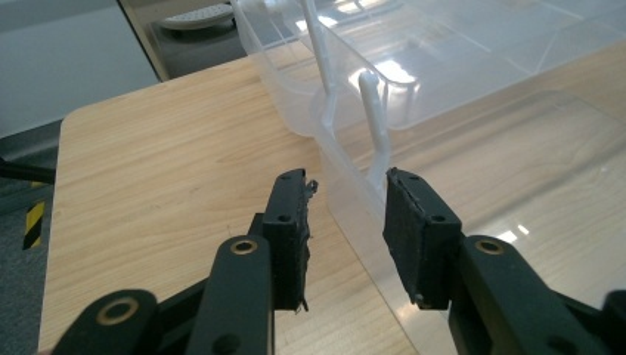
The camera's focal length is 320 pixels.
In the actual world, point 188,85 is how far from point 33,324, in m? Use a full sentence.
Going straight from point 188,85 to point 33,324 covers 0.855 meters.
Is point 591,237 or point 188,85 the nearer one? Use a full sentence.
Comparing point 591,237 and point 188,85, the smaller distance from the camera belongs to point 591,237.
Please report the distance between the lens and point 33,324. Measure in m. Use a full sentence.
Point 33,324 has a depth from the camera of 0.823 meters.
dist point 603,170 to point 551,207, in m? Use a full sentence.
Going straight from point 603,170 to point 551,207 covers 0.071 meters.
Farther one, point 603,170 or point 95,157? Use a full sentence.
Of the two, point 603,170 and point 95,157, the farther is point 95,157.
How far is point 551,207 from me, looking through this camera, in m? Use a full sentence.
Point 551,207 sits 0.264 meters from the camera.
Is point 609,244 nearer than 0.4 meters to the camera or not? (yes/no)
yes
